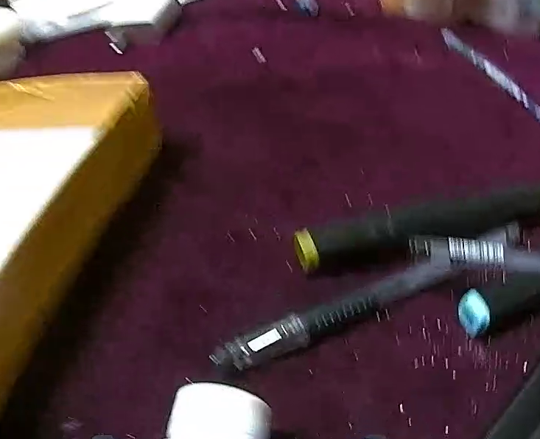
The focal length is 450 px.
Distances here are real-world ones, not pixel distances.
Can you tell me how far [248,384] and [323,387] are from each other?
1.00 inches

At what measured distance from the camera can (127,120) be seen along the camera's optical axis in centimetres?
20.3

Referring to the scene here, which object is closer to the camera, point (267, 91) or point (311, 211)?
point (311, 211)

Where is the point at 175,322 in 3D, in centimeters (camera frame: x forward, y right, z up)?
(16.4, -3.5, -3.8)

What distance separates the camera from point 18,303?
0.472ft

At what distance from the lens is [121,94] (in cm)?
22.7

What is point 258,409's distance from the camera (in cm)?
11.3

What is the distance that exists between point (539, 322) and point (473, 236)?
4.6 cm

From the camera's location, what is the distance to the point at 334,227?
6.85 inches

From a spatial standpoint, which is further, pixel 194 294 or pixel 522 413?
pixel 194 294

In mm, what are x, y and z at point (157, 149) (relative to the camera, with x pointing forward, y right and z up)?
(239, -59, 40)

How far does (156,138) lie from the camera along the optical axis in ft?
0.760

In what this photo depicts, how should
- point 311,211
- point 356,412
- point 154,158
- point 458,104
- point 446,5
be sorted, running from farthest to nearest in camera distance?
point 446,5 → point 458,104 → point 154,158 → point 311,211 → point 356,412

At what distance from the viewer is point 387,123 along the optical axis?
0.248 m

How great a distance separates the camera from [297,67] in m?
0.298

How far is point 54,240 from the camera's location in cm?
16.1

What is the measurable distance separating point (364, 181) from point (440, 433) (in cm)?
12.1

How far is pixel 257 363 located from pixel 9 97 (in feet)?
0.747

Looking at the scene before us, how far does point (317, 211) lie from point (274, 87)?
115mm

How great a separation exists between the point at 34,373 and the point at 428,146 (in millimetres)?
217

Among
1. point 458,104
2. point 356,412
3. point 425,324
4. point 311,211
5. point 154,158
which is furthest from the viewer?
point 458,104

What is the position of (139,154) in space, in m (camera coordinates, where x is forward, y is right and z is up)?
(0.217, -0.063, 0.034)
